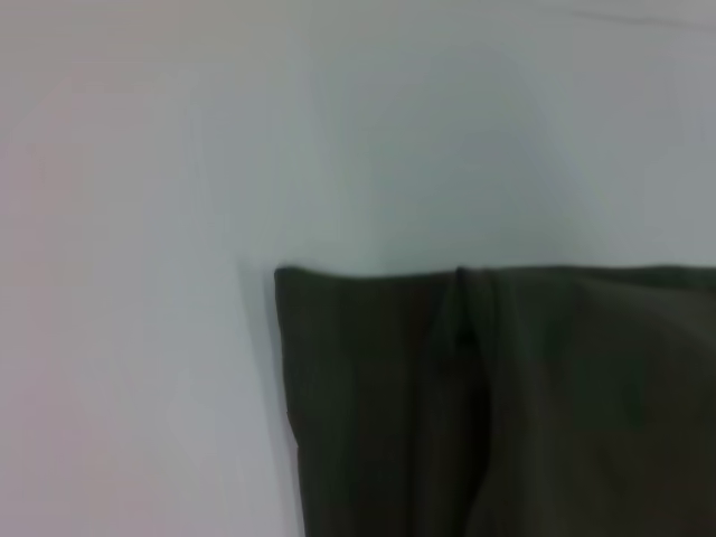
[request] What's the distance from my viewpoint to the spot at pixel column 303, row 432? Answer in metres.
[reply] 0.236 m
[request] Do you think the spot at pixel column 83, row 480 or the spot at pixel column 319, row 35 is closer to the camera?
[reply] the spot at pixel column 83, row 480
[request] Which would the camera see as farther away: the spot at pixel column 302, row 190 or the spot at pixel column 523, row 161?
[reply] the spot at pixel column 523, row 161
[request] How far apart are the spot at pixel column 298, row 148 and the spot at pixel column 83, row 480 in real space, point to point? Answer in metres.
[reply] 0.156 m
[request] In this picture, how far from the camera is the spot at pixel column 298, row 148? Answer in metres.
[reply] 0.294 m
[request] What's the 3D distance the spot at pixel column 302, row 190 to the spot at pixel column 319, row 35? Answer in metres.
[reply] 0.090 m
